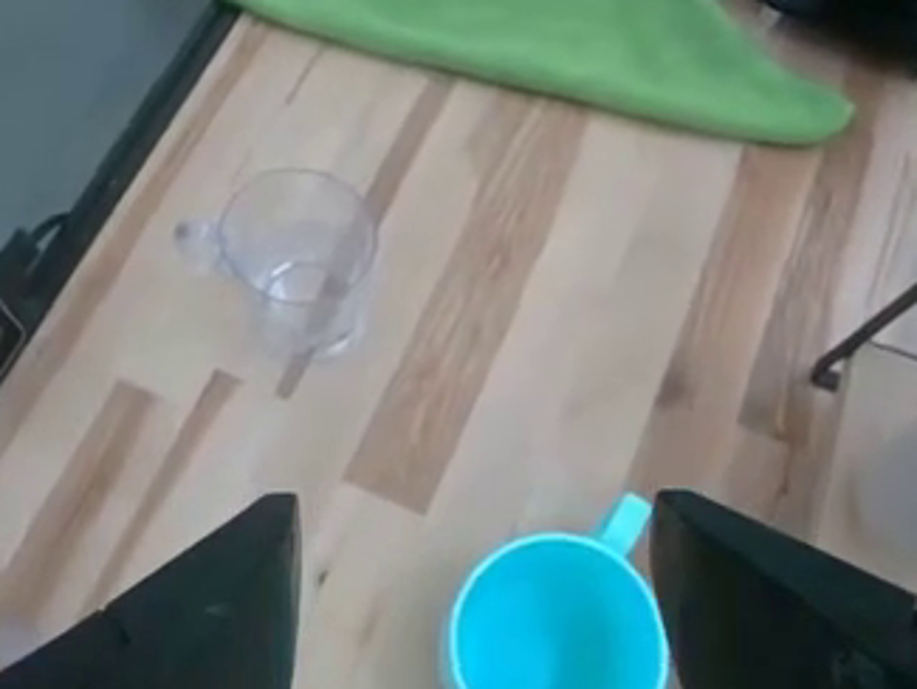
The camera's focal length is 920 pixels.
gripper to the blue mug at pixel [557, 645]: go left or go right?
Right, that's it.

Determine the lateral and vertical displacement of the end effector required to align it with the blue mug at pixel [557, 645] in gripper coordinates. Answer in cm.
Shift 6.8 cm to the right and 21.8 cm down.

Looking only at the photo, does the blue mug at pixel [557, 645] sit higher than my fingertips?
No.

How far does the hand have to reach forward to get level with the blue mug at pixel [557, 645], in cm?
26.1 cm more.

